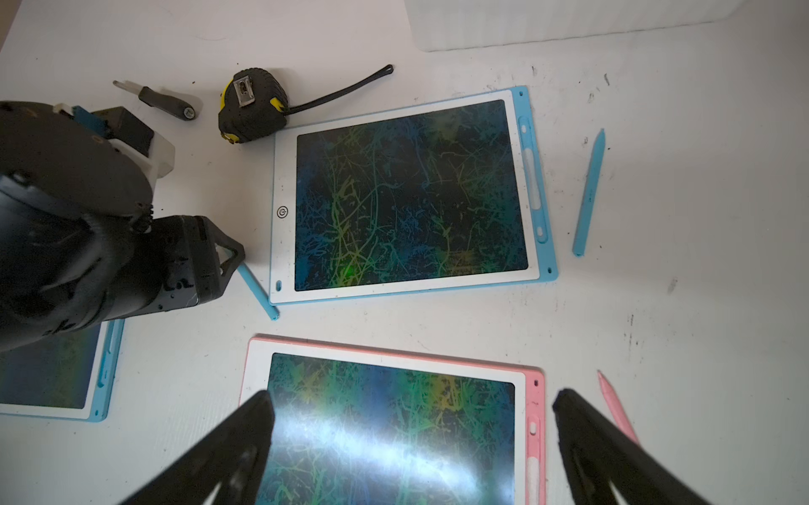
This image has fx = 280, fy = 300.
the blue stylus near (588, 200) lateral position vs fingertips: right 0.165 metres
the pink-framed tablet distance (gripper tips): 0.182 metres
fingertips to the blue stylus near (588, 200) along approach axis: 0.191 metres
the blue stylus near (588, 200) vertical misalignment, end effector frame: up 0.009 metres
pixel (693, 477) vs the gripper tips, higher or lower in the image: lower
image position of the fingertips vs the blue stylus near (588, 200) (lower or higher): lower
